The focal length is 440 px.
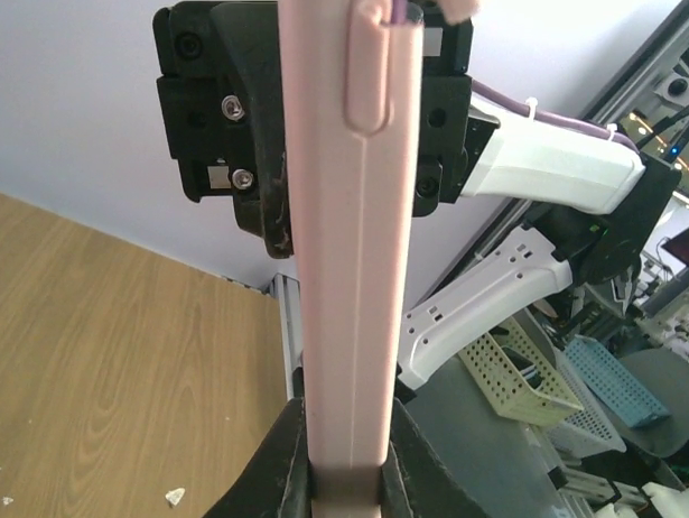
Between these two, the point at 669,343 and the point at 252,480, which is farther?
the point at 669,343

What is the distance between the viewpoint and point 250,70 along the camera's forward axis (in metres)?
0.10

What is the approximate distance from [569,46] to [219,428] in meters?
0.67

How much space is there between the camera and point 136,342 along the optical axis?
0.47m

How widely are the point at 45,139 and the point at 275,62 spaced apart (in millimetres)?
593

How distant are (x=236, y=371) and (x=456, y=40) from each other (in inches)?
18.18

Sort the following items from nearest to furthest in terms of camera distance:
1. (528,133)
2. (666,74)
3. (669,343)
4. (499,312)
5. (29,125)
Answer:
(528,133), (499,312), (29,125), (666,74), (669,343)

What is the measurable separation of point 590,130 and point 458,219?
42.0 centimetres

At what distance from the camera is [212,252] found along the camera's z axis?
0.70 m

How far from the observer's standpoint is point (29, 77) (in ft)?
1.70

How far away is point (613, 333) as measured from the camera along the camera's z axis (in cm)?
303.9

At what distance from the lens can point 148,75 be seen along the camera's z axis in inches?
21.35

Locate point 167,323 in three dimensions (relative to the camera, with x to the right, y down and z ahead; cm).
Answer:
(-21.1, 7.7, 52.2)

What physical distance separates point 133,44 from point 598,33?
2.019 feet

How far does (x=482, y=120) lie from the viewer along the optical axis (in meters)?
0.26

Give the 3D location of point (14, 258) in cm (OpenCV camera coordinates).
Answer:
(-35.5, -0.1, 46.6)

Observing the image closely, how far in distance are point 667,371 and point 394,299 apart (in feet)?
5.59

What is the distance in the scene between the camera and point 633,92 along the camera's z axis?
64.4 cm

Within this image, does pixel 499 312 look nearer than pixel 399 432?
No

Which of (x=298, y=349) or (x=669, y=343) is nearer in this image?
(x=298, y=349)

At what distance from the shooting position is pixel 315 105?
0.04 metres

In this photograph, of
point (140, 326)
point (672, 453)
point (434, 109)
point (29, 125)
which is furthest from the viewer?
point (672, 453)

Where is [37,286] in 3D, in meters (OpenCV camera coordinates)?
(-0.323, 0.029, 0.456)
